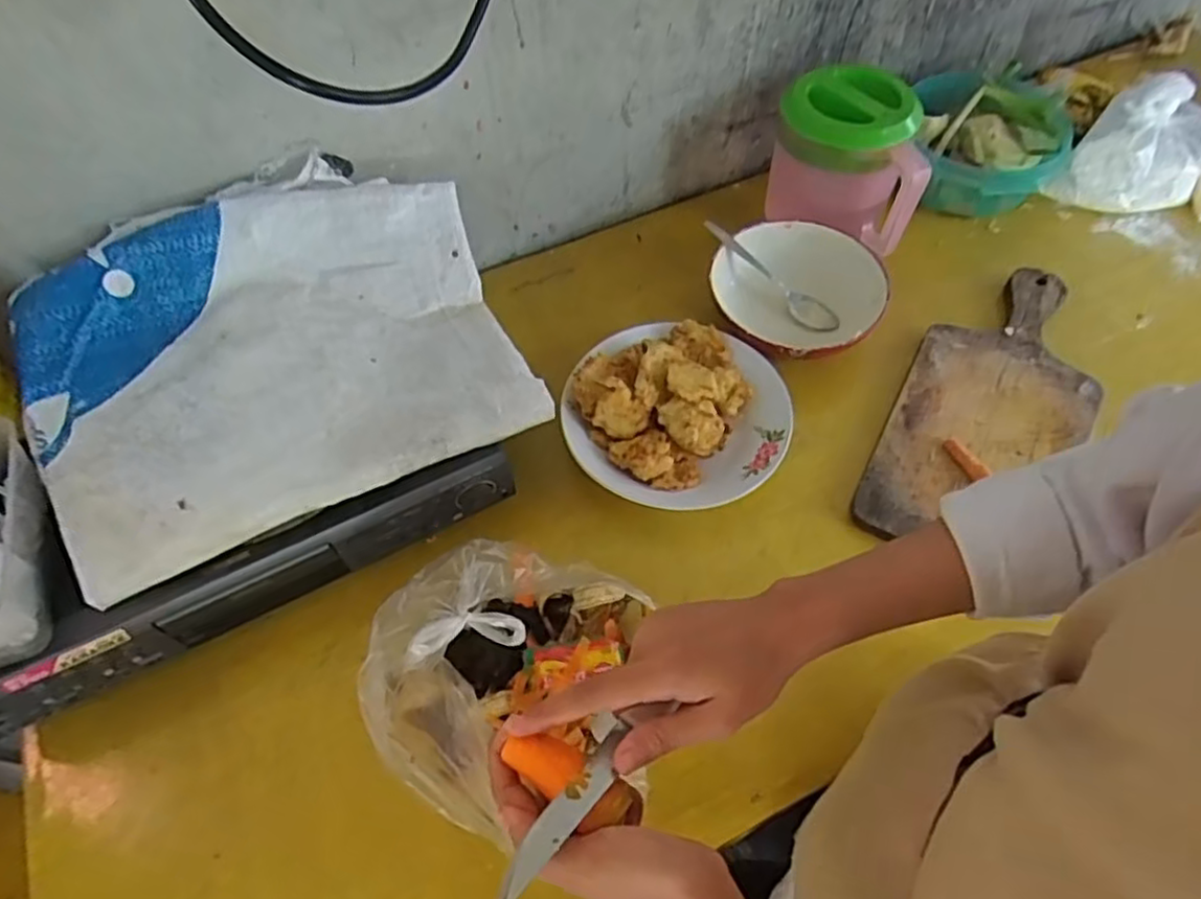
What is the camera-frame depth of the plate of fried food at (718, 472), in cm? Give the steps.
Edges: (560, 416), (795, 416)
Physical size across the line of sight ≈ 21.7 cm
Size in pixels = 795 - 560 = 235 px
Focal length ≈ 720 px
Depth = focal length × physical size / size in pixels = 720 × 21.7 / 235 = 66.5 cm
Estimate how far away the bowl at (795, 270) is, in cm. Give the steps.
Edges: (710, 288), (889, 288)
Physical size across the line of sight ≈ 18.4 cm
Size in pixels = 889 - 710 = 179 px
Depth = focal length × physical size / size in pixels = 720 × 18.4 / 179 = 74.0 cm
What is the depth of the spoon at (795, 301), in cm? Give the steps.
Edges: (704, 226), (839, 326)
Physical size across the line of sight ≈ 17.4 cm
Size in pixels = √((839 - 704)² + (326 - 226)²) = 168 px
Depth = focal length × physical size / size in pixels = 720 × 17.4 / 168 = 74.6 cm
